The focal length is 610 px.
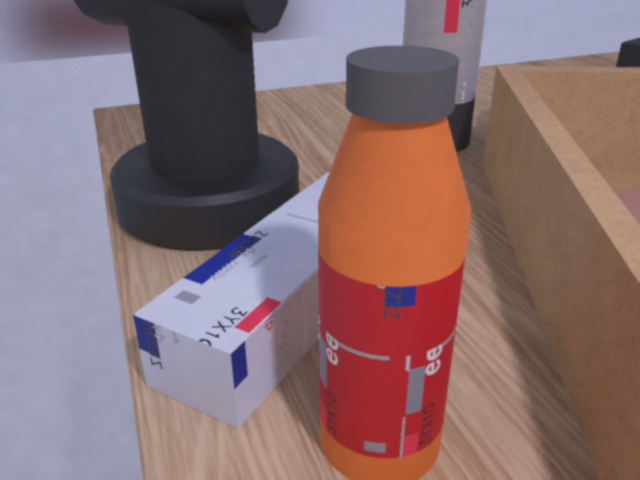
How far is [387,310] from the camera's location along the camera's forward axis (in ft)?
0.579

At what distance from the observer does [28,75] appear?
12.659 ft

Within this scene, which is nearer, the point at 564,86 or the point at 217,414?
the point at 217,414

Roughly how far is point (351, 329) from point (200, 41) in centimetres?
20.1

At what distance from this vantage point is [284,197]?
36.8cm

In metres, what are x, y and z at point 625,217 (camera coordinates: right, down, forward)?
(0.115, -0.008, 0.230)

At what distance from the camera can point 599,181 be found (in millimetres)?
258

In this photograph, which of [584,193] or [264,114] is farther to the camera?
[264,114]

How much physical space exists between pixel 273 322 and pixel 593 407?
0.124 meters

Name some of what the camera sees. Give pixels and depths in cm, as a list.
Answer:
- bottle (390,265): 16.9 cm

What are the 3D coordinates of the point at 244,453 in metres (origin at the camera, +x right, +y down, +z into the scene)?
(-0.028, 0.080, 0.228)

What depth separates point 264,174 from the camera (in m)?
0.365

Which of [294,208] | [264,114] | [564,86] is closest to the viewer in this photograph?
[294,208]

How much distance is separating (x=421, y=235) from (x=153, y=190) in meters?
0.220

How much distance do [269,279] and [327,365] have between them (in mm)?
66

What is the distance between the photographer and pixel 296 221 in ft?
0.997

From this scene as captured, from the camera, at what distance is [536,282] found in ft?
1.006

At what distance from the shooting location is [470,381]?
0.856ft
